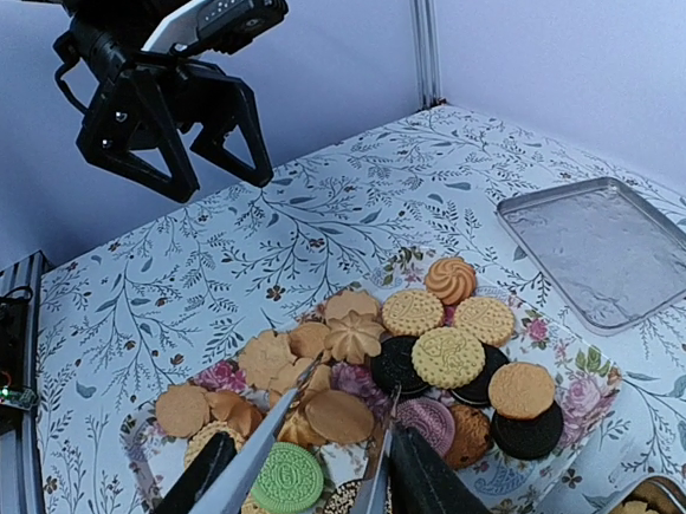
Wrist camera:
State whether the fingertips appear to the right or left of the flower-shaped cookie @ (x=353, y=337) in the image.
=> Left
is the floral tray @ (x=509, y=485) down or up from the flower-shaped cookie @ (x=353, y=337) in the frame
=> Down
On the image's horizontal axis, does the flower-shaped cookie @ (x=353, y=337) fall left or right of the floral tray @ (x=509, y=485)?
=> Left
